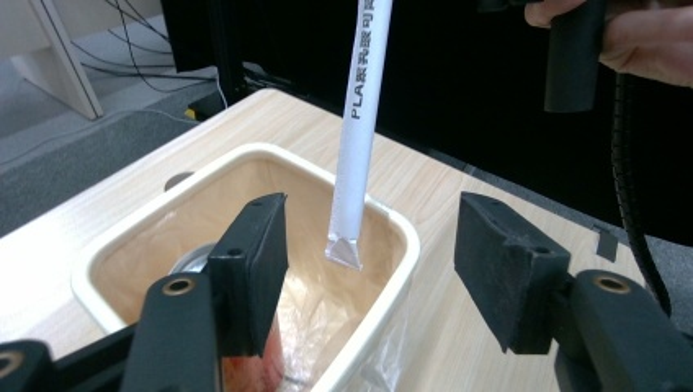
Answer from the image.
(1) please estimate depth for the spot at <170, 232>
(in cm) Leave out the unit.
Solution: 24.3
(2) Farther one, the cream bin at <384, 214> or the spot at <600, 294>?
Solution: cream bin at <384, 214>
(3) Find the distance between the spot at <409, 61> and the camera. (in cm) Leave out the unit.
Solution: 102.8
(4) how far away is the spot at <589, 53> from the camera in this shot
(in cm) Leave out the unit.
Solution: 18.0
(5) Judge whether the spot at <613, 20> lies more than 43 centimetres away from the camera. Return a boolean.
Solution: False
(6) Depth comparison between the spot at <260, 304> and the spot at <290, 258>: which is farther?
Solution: spot at <290, 258>
